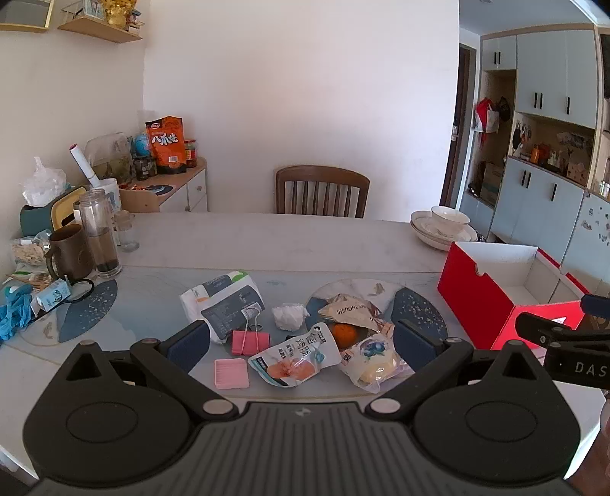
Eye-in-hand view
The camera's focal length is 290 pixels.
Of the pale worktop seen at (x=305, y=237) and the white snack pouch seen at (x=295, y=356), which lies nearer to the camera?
the white snack pouch

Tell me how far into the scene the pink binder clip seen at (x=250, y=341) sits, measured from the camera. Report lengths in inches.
about 14.7 in

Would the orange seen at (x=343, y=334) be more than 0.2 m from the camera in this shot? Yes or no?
yes

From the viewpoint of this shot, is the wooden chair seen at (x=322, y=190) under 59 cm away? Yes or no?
no

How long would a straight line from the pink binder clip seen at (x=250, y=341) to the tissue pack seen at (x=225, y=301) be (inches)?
about 2.9 in

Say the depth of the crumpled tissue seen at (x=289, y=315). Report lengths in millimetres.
about 410 mm

